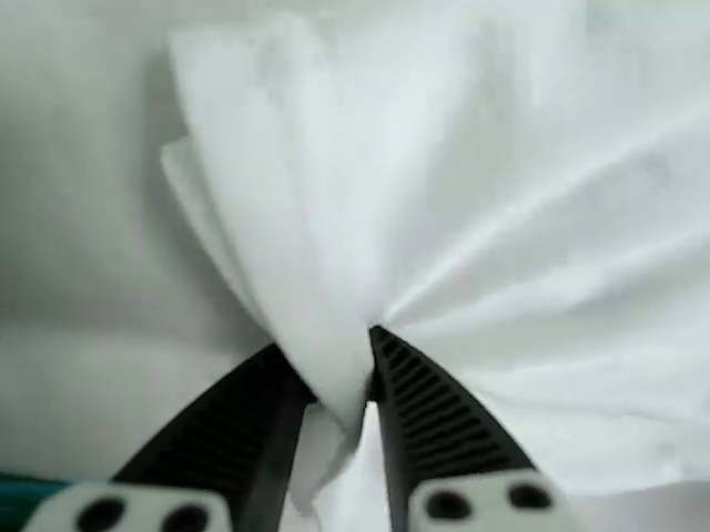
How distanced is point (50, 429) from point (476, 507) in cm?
11.6

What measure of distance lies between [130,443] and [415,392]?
0.288 feet

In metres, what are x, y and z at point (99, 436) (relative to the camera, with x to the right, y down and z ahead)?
(-0.067, 0.048, 0.139)

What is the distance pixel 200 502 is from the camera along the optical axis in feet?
0.236

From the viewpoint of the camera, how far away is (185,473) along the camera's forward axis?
0.082 m

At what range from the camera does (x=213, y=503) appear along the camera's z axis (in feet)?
0.236

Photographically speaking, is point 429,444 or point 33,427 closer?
point 429,444

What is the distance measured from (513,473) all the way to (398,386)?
0.030 m

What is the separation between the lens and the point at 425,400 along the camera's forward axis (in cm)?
9.9

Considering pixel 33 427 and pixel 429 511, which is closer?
pixel 429 511

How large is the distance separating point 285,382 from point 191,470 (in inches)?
1.11

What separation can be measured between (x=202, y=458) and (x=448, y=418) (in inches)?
1.75

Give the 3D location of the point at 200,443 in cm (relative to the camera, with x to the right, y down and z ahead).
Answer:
(-2.5, 3.2, 8.8)

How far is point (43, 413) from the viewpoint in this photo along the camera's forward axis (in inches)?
5.25

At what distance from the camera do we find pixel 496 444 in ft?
0.289

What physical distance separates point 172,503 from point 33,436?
0.285 feet

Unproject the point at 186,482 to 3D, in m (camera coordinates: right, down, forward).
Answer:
(-0.025, 0.035, 0.080)

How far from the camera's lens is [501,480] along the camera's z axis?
7.8 centimetres

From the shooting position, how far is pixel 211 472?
0.082m

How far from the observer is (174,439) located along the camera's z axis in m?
0.089
